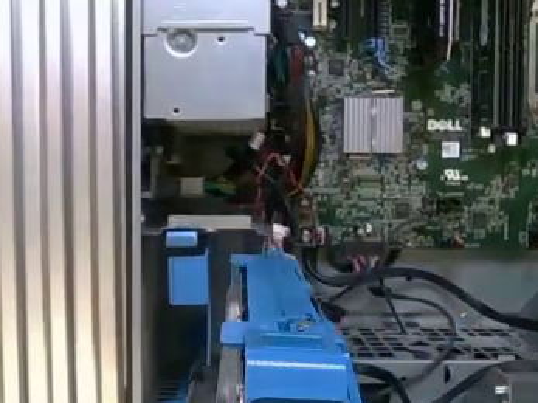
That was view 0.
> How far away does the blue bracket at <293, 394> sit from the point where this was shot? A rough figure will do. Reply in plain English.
Relative to the camera, the blue bracket at <293, 394> sits at a depth of 10cm.
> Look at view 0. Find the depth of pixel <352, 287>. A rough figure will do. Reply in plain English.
From the lens, pixel <352, 287> is about 47cm away.
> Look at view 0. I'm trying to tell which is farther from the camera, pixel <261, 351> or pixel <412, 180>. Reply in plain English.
Between pixel <412, 180> and pixel <261, 351>, the one that lies farther from the camera is pixel <412, 180>.
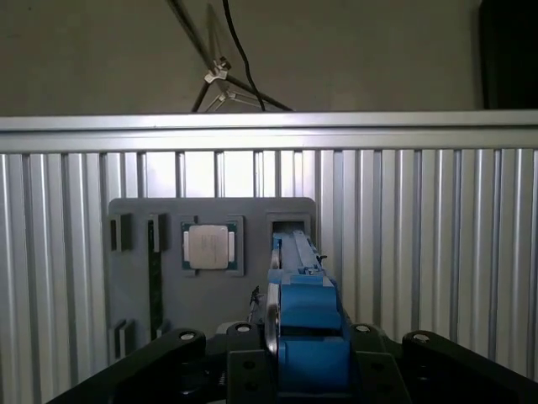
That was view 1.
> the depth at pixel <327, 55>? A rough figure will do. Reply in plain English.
The range from the camera to pixel <327, 55> is 111cm.
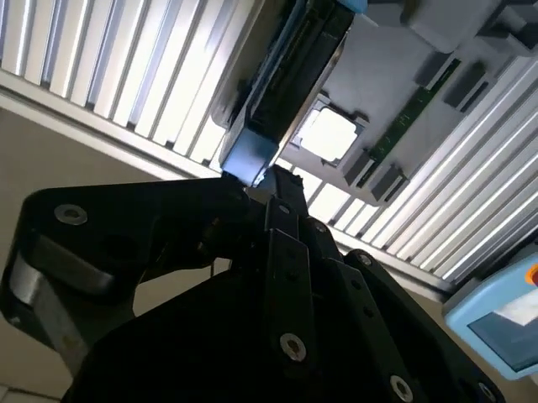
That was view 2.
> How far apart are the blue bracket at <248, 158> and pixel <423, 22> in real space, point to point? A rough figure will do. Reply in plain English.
Measured point to point, the blue bracket at <248, 158> and pixel <423, 22> are 10cm apart.
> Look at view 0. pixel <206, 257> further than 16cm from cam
yes
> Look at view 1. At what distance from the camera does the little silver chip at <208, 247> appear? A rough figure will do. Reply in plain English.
The image puts the little silver chip at <208, 247> at a depth of 31cm.
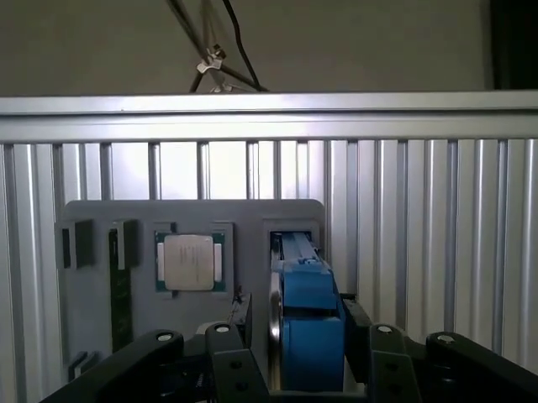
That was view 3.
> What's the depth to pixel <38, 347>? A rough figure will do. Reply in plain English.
From the look of it, pixel <38, 347> is 27cm from the camera.
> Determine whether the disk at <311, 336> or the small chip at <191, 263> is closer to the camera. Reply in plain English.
Of the small chip at <191, 263> and the disk at <311, 336>, the one nearer the lens is the disk.
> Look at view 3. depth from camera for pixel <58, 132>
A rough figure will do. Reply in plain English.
The range from the camera to pixel <58, 132> is 26cm.
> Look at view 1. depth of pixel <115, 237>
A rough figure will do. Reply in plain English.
The z-distance from the camera to pixel <115, 237> is 31cm.
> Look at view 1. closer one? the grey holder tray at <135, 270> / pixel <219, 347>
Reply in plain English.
Of pixel <219, 347> and the grey holder tray at <135, 270>, the one nearer the lens is pixel <219, 347>.
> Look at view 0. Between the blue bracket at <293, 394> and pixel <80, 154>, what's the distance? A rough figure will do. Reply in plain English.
Pixel <80, 154> lies at a distance from the blue bracket at <293, 394> of about 41cm.
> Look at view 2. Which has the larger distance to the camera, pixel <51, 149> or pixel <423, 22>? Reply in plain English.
Looking at pixel <51, 149> and pixel <423, 22>, the one further back is pixel <51, 149>.
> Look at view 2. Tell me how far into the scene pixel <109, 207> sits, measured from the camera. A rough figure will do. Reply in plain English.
The z-distance from the camera to pixel <109, 207> is 8cm.
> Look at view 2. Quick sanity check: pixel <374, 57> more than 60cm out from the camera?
no
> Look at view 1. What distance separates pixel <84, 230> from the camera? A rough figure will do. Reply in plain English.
From where the picture was taken, pixel <84, 230> is about 34cm away.
